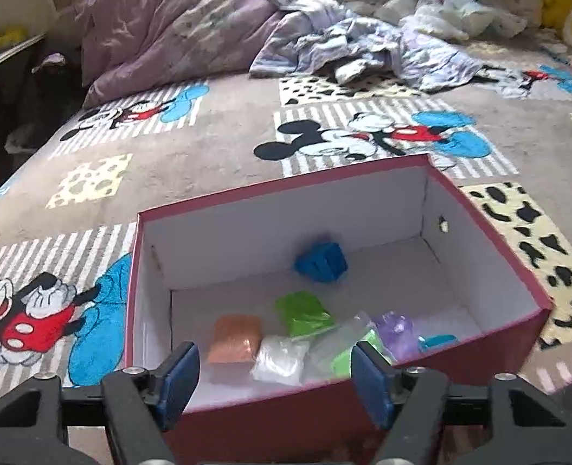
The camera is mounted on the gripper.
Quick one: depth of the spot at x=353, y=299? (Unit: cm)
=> 37.0 cm
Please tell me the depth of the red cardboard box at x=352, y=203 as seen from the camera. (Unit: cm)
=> 38.1 cm
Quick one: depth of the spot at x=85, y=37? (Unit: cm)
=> 100.7 cm
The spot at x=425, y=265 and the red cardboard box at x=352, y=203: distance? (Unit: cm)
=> 9.9 cm
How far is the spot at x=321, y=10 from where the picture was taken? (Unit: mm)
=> 978 mm
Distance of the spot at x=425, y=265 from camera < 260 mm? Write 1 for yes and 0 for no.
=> 0
